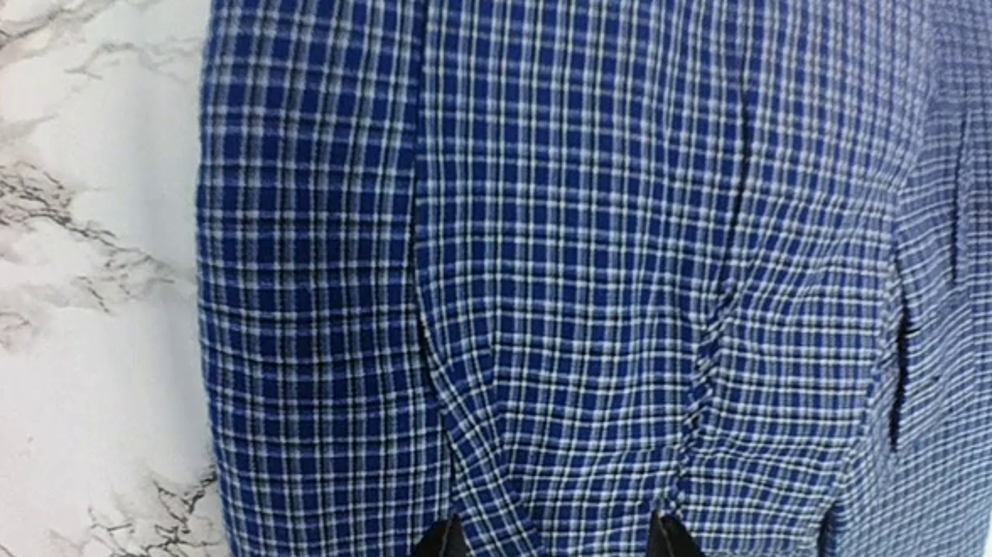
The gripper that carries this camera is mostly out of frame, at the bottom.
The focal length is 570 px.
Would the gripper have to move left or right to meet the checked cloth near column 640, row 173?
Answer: That's right.
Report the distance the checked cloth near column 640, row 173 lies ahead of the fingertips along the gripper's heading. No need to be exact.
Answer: About 3 inches, forward only.
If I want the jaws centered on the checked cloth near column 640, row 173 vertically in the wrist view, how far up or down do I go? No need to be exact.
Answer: Just 2 inches up.
